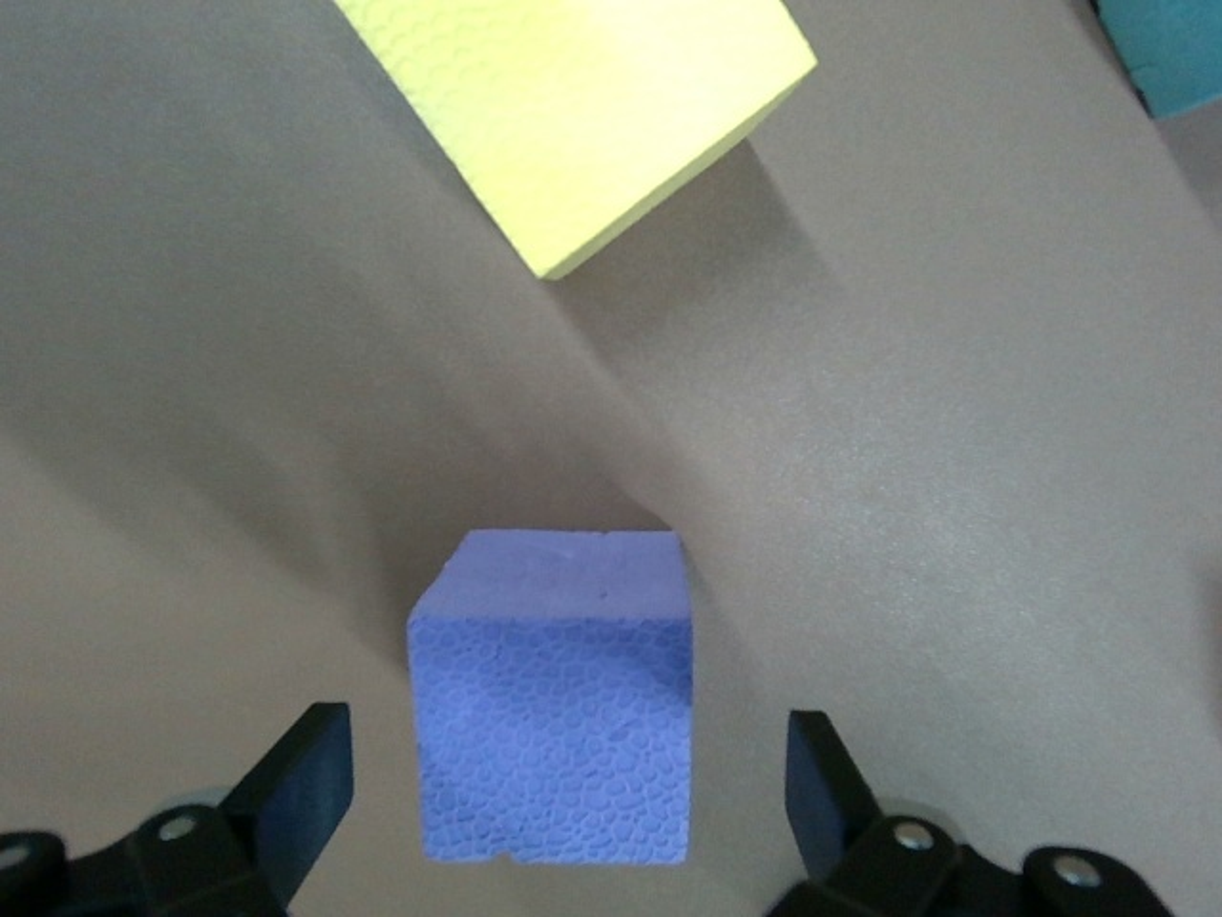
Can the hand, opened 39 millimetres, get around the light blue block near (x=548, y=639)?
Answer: no
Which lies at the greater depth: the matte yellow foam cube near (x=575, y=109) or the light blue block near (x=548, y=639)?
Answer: the light blue block
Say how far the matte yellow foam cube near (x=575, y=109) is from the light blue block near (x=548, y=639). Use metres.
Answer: 0.099 metres
